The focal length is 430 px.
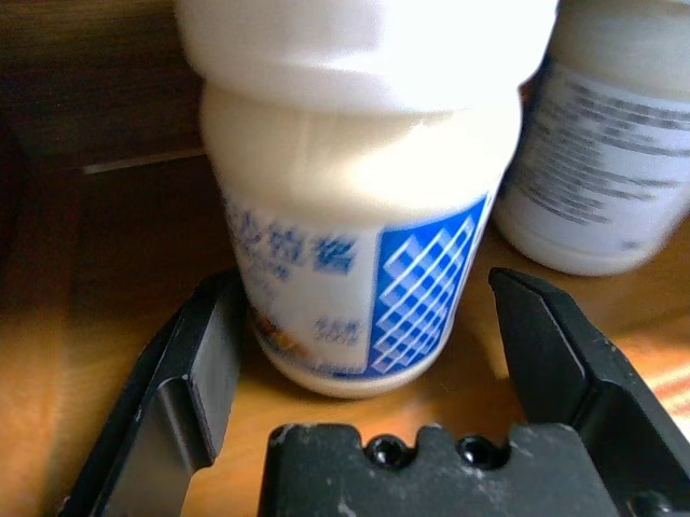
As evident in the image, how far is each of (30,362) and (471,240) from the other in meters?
0.119

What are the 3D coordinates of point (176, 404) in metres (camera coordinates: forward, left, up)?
(0.069, 0.028, -0.024)

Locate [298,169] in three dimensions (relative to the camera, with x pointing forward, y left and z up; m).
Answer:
(0.062, 0.007, 0.013)

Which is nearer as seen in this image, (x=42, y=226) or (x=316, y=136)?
(x=316, y=136)

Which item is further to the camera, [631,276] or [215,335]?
[631,276]

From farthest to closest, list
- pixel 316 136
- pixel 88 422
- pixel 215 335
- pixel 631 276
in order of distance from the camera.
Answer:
pixel 631 276, pixel 88 422, pixel 215 335, pixel 316 136

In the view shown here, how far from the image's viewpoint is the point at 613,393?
0.069 metres

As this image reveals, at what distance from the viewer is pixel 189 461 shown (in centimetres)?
7.7

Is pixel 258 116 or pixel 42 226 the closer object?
pixel 258 116

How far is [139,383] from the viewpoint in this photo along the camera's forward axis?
69mm

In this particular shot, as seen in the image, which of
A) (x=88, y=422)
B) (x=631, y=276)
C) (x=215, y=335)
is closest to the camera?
(x=215, y=335)

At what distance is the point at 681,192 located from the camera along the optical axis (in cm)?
11.0

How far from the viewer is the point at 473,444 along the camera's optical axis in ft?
0.202

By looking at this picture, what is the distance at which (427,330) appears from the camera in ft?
0.304

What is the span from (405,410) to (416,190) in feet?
0.213

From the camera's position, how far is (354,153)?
6.1cm

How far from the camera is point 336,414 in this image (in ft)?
0.347

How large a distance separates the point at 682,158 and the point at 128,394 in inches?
5.05

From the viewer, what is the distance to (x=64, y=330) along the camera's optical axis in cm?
12.3

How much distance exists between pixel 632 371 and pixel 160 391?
7.8 cm

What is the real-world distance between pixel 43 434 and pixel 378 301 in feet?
0.288

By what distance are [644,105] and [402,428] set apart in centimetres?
9.4

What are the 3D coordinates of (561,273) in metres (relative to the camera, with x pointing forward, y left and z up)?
(0.140, -0.072, -0.005)
